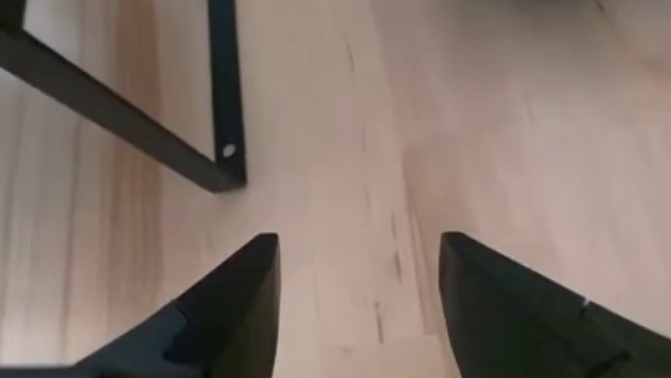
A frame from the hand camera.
Input: How far away does the spot at pixel column 502, row 243 sit from the point where this was shot?
Output: 200 mm
Input: How far away does the spot at pixel column 390, row 4 sit from the point where this was shot?
Output: 247 mm
Input: How far away does the spot at pixel column 11, row 253 sit from the point where this was shot?
Output: 266 mm
